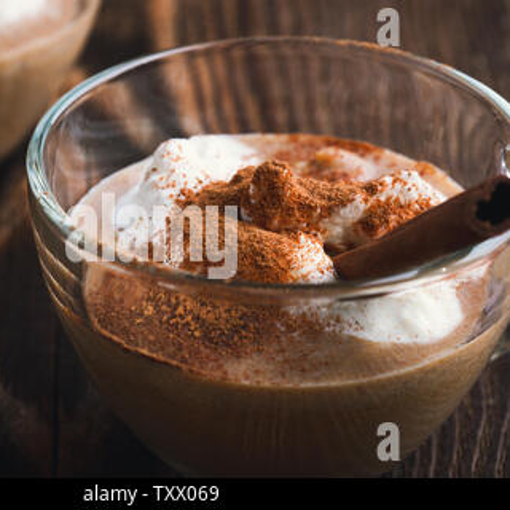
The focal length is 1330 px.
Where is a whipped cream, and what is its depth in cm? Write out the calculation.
Pixel: (309, 251)
Opposite edges: (134, 164), (462, 311)
Size in the image = √((462 - 134)² + (311 - 164)²) = 359 px
True size ≈ 6.5 cm
Depth = focal length × true size / size in the image = 1330 × 6.5 / 359 = 24.1 cm
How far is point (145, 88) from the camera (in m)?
0.284
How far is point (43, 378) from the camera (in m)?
0.288
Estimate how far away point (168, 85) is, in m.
0.286
